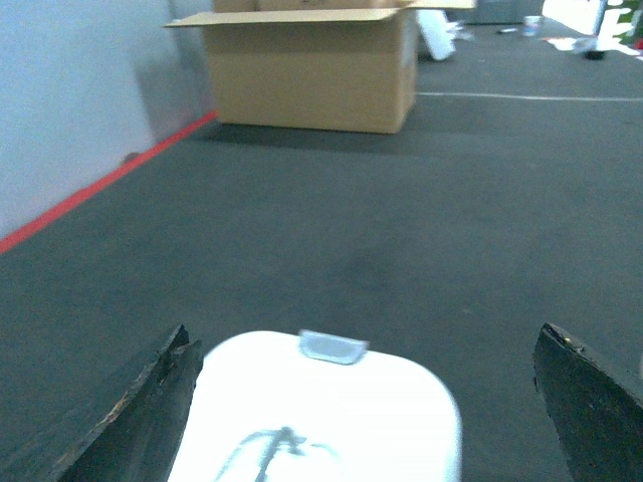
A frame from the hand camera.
- Looking at this photo, what's the depth of the white lid at pixel (322,412)?
- ~33.5 cm
- What is the distance between the camera and pixel (395,414)?
- ~33.1 cm
- camera to pixel (46,275) distance pls
- ~54.7 cm
- So how far away from us is pixel (607,350) in this picture?
- ~39.5 cm
